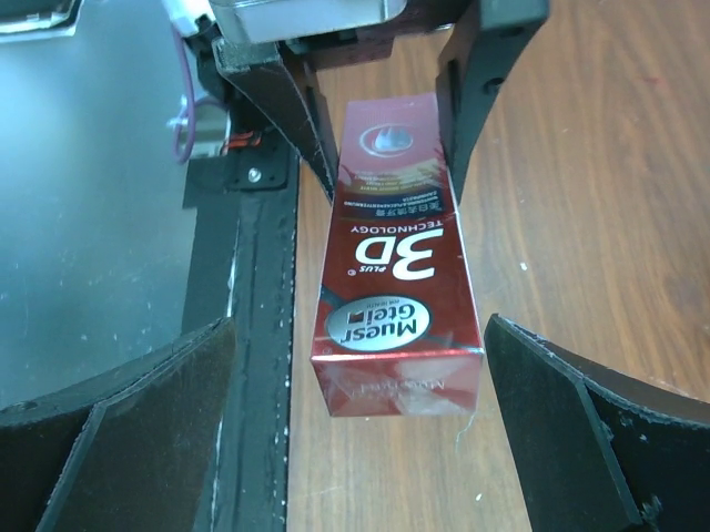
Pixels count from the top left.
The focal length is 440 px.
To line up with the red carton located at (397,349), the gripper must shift right.
